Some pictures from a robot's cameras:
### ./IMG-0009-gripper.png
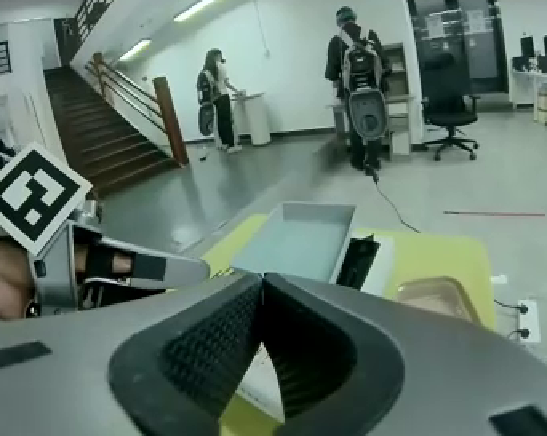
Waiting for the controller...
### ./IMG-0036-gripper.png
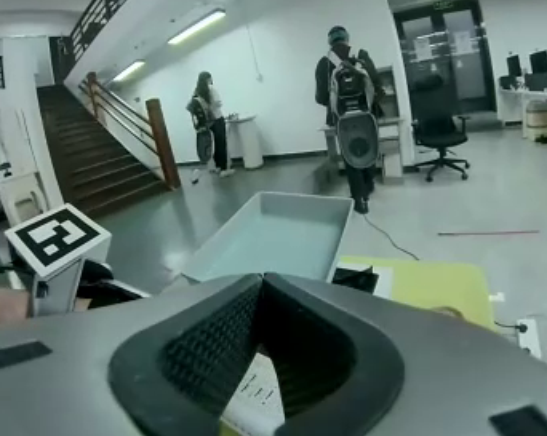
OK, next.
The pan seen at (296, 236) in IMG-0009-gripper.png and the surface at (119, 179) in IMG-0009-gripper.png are 3.12 metres apart.
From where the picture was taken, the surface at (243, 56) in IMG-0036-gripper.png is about 3.15 metres away.
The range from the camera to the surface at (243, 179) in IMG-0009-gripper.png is 2.29 metres.
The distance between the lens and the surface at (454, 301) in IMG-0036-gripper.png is 0.43 metres.
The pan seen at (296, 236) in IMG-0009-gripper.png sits 0.46 metres from the camera.
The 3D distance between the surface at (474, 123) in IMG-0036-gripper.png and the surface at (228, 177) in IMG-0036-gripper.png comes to 4.86 metres.
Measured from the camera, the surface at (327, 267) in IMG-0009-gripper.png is 0.38 metres away.
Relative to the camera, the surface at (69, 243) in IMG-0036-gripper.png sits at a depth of 0.16 metres.
